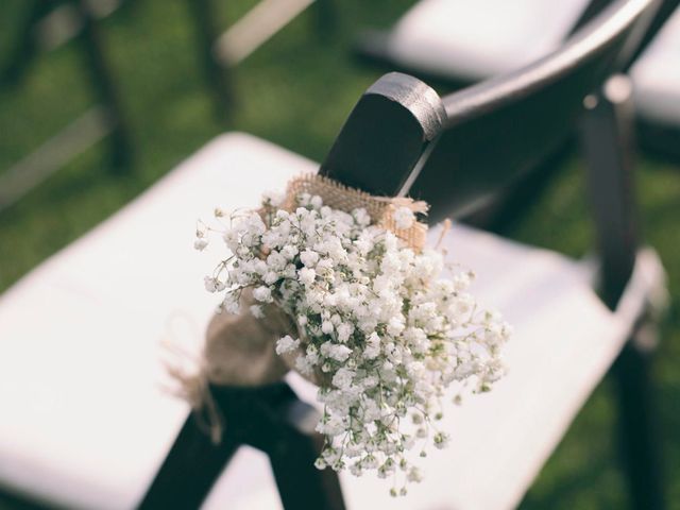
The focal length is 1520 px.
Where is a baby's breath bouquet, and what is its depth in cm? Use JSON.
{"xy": [361, 322], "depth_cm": 84.0}
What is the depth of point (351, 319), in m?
0.847
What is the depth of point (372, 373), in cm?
85.9
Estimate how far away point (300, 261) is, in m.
0.859
